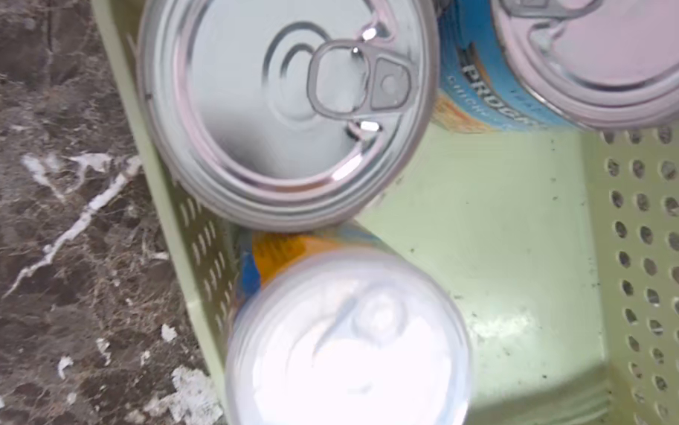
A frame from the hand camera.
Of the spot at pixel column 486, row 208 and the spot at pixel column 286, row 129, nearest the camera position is the spot at pixel column 286, row 129.
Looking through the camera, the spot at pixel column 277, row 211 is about 14.9 cm away.
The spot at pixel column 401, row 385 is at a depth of 12.7 cm.
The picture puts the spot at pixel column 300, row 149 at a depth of 14.8 cm.
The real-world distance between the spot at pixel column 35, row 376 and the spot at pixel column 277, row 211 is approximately 20.1 cm.
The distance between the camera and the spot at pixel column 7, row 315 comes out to 24.4 cm.
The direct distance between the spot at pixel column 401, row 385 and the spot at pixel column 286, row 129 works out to 7.3 cm.
